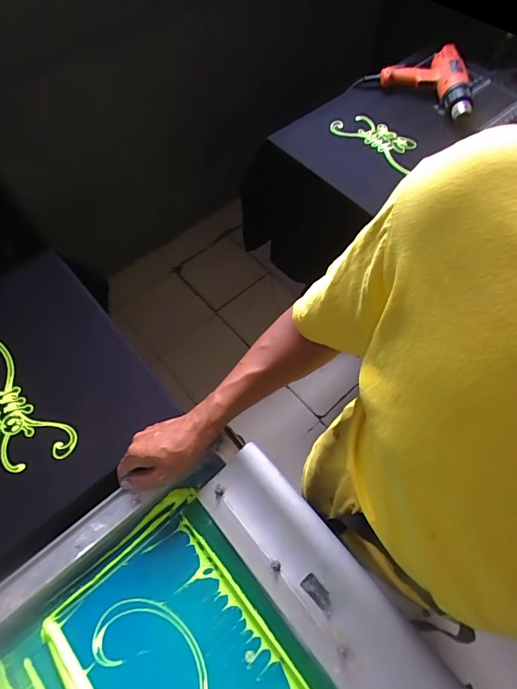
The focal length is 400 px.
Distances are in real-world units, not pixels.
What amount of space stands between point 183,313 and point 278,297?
38.5 centimetres

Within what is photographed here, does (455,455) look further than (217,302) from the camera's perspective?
No

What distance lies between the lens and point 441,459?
27.1cm

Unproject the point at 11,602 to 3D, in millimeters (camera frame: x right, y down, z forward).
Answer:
(-269, 282, 436)

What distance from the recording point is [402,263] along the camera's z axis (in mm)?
268

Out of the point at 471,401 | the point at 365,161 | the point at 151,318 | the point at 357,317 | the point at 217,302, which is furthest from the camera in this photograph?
the point at 217,302

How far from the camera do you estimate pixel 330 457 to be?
0.524 metres

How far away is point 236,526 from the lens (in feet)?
1.550

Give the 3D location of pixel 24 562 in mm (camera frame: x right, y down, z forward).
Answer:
(-267, 249, 457)

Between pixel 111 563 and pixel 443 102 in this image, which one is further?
pixel 443 102

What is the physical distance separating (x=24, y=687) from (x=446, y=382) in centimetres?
53.2

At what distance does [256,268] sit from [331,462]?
4.088 ft

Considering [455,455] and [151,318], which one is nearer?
[455,455]

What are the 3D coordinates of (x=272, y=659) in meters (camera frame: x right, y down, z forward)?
(0.015, 0.347, 0.439)

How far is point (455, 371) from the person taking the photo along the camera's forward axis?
24.3 cm

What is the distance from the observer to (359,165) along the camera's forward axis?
841mm

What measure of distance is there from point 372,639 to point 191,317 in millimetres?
1231

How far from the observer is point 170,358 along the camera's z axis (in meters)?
1.466

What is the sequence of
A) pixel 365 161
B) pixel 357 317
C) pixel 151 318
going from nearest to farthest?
1. pixel 357 317
2. pixel 365 161
3. pixel 151 318

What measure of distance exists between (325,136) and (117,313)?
876 mm

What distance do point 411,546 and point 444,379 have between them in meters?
0.187

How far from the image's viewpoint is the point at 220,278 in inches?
63.98

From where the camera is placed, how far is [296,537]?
0.452m
